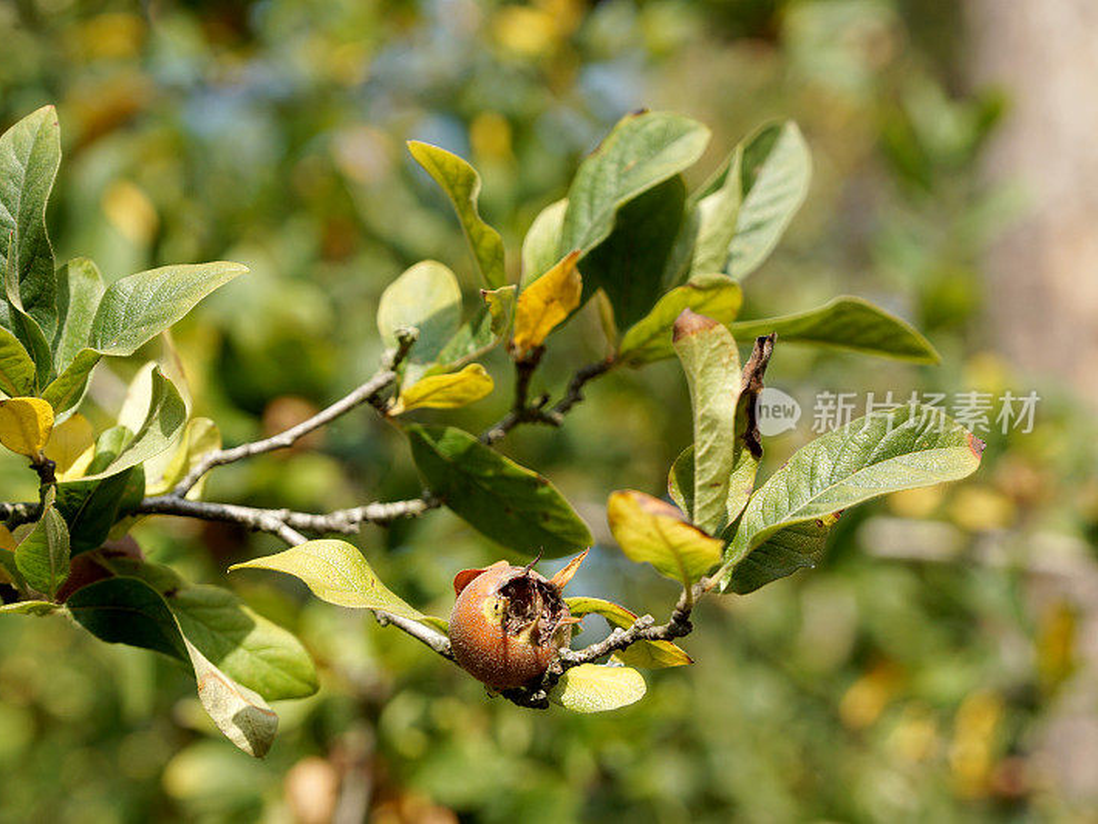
- distance from the yellowing leaf at (336,575) to the reddish unripe fruit at (508,623)?
A: 14.5 cm
B: 2.2 cm
C: 7.8 cm
D: 4.1 cm
- D
- The point at (139,296) from the green leaf at (842,486), distance?
A: 5.4 cm
B: 9.7 cm
C: 17.4 cm
D: 31.3 cm
- C
- Say how much deeper the point at (828,326) sits than the green leaf at (842,486).
A: 2.7 cm
B: 5.4 cm
C: 10.9 cm
- B
- need distance the point at (917,449) to the point at (828,326)
A: 9.8 cm
B: 6.2 cm
- B
- Looking at this photo, what's the depth of the reddish unripe fruit?
A: 163.5 cm
B: 55.1 cm
C: 31.9 cm
D: 94.9 cm
- C
